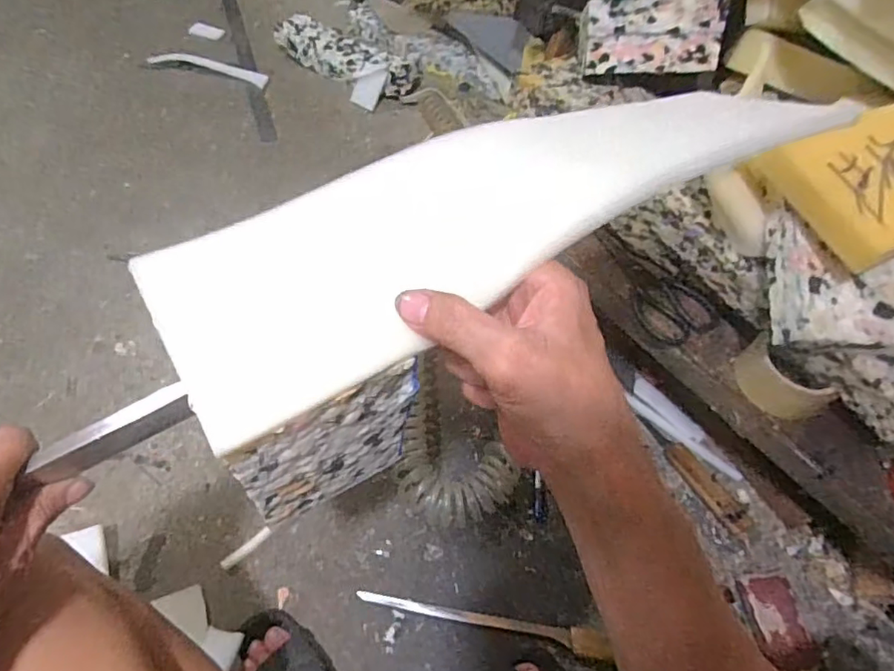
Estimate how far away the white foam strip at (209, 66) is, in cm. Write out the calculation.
Opposite edges: (150, 56), (267, 82)
Real size ≈ 27.9 cm
Size in the image = √((267 − 150)² + (82 − 56)²) = 120 px
Focal length ≈ 560 px
Depth = focal length × real size ÷ size in the image = 560 × 27.9 ÷ 120 = 130.2 cm
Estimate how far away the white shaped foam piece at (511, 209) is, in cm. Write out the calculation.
Opposite edges: (201, 431), (858, 102)
Real size ≈ 37.1 cm
Size in the image = √((858 − 201)² + (431 − 102)²) = 735 px
Depth = focal length × real size ÷ size in the image = 560 × 37.1 ÷ 735 = 28.3 cm
